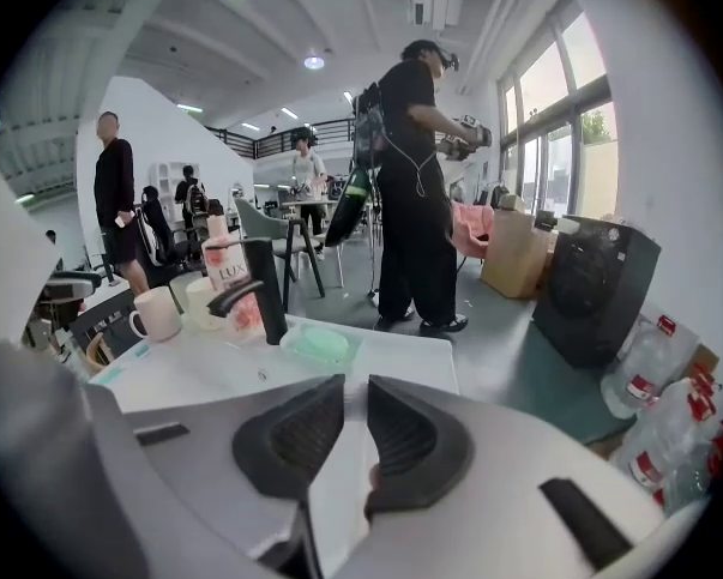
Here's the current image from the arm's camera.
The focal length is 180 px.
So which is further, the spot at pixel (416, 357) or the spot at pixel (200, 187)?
The spot at pixel (200, 187)

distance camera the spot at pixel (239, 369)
Approx. 244 mm

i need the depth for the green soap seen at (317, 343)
Approx. 274 mm

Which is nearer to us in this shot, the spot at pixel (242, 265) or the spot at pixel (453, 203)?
The spot at pixel (242, 265)

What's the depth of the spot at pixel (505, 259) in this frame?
Approx. 1581 mm

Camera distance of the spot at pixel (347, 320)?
Approx. 1208 mm

